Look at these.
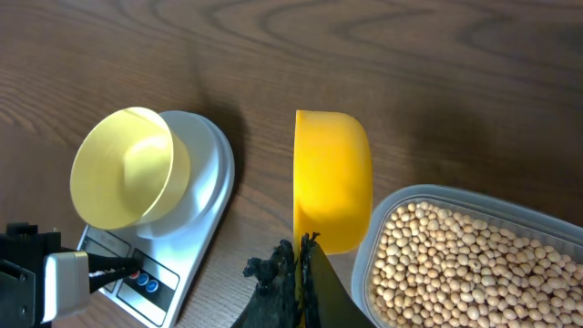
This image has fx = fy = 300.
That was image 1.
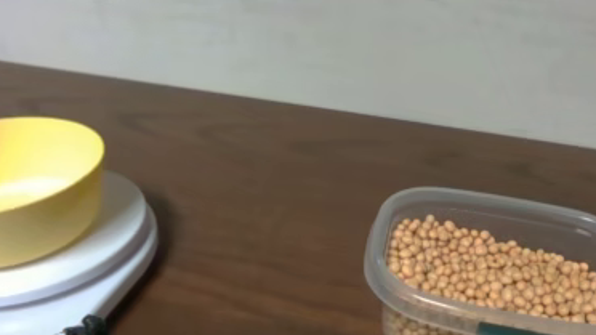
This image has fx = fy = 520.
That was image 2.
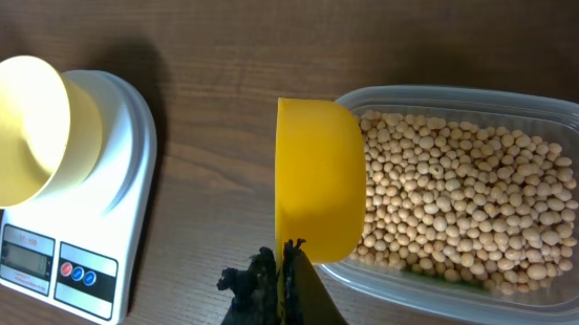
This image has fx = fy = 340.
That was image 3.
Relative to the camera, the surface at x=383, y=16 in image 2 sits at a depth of 56.1 centimeters.
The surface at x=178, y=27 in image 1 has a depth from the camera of 42.7 centimeters.
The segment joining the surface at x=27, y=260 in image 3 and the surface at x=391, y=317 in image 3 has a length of 33.0 centimeters.
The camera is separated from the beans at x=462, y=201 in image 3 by 19.8 centimeters.
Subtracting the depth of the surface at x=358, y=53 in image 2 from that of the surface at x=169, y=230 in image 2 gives -17.1 centimeters.
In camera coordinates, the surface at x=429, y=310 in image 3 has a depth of 18.4 centimeters.
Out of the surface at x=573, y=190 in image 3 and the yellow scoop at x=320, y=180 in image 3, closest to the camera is the yellow scoop at x=320, y=180 in image 3.
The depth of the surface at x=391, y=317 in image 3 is 24.9 centimeters.
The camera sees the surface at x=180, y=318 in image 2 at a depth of 33.5 centimeters.
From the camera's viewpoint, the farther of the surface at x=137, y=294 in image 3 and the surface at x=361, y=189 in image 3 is the surface at x=137, y=294 in image 3.
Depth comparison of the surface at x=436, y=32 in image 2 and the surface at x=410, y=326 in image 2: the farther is the surface at x=436, y=32 in image 2.
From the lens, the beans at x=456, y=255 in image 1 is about 21.0 centimeters away.
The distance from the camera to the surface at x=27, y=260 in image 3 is 31.0 centimeters.
